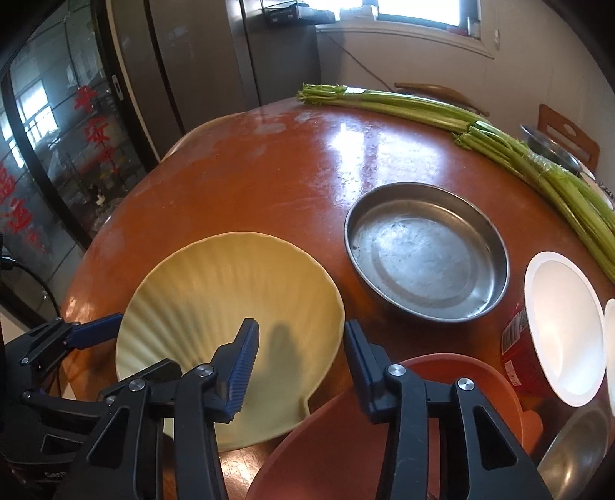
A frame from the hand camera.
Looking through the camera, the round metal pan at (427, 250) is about 17.5 centimetres away.
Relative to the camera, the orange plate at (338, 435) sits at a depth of 9.5 centimetres.
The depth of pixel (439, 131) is 33.1 centimetres.
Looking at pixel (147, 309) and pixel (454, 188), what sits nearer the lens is pixel (147, 309).
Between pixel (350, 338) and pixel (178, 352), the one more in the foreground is pixel (350, 338).
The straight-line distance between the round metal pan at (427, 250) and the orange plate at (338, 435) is 15.0 centimetres.
